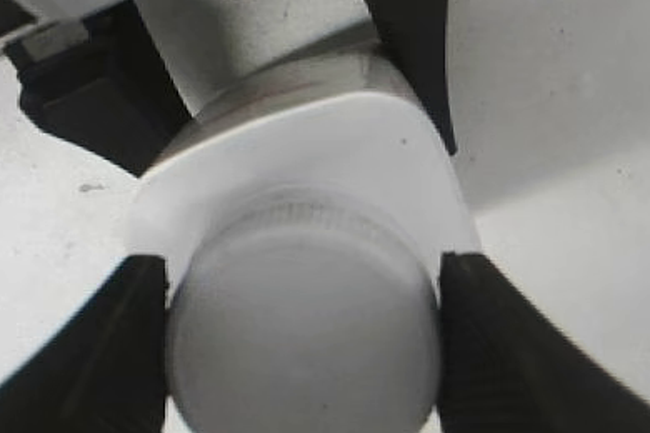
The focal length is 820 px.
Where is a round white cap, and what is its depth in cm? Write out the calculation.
Location: (302, 352)
Opposite edges: (169, 340), (439, 340)
Size in pixels = 439 - 169 = 270 px
Real size: about 3.5 cm
Distance = focal length * real size / size in pixels = 820 * 3.5 / 270 = 10.6 cm
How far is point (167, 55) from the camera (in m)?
0.233
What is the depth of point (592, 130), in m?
0.225
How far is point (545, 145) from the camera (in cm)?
22.8
